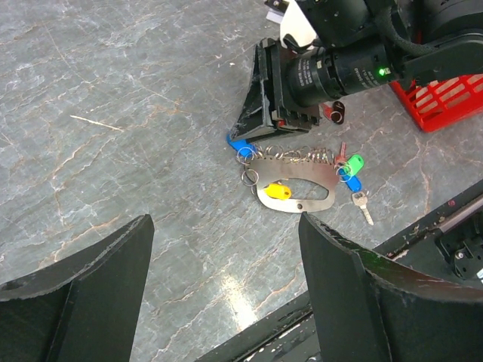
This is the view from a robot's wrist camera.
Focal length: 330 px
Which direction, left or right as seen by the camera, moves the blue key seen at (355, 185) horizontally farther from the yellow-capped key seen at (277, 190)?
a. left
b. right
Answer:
b
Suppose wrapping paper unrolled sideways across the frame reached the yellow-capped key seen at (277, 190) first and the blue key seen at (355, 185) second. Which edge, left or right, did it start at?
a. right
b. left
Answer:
b
